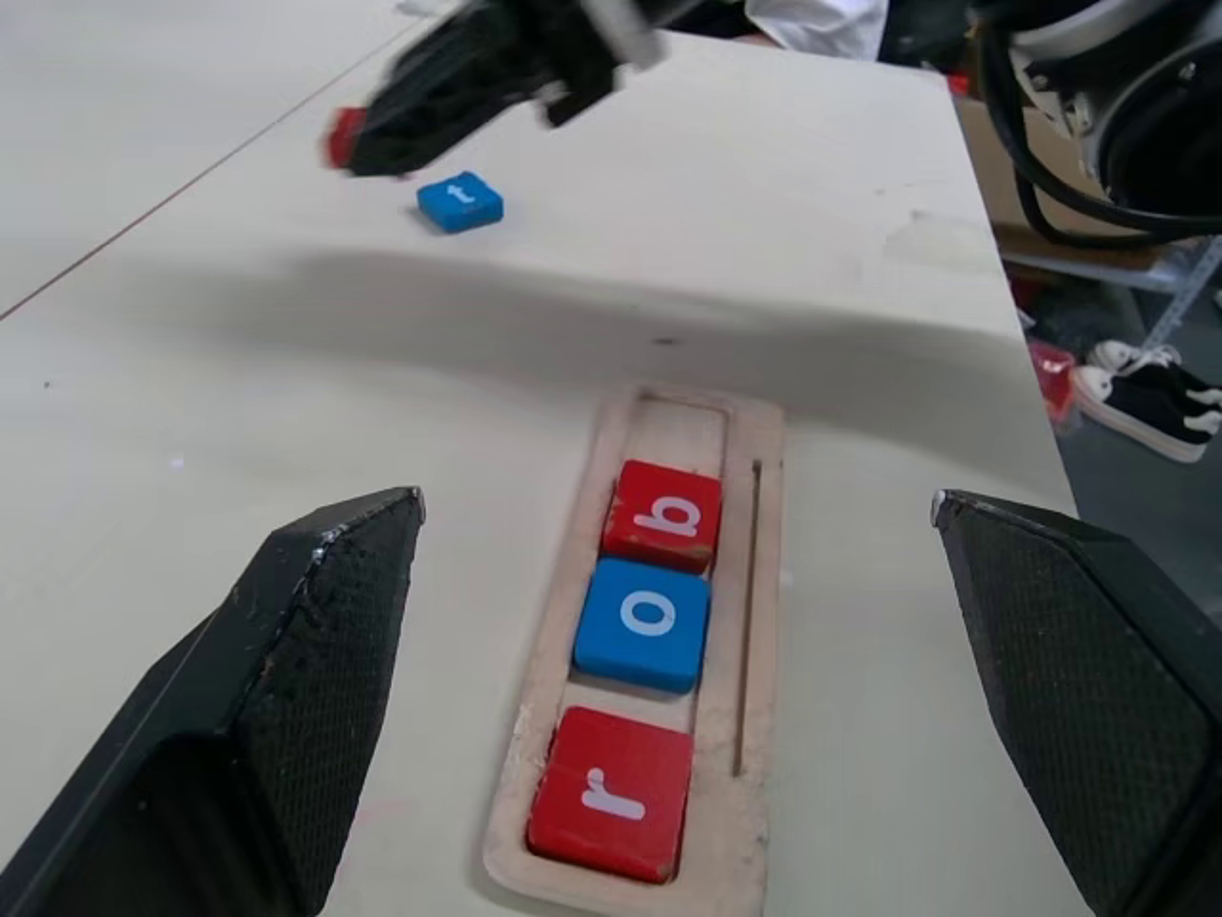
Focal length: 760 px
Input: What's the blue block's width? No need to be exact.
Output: 38 mm
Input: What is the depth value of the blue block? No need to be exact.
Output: 344 mm
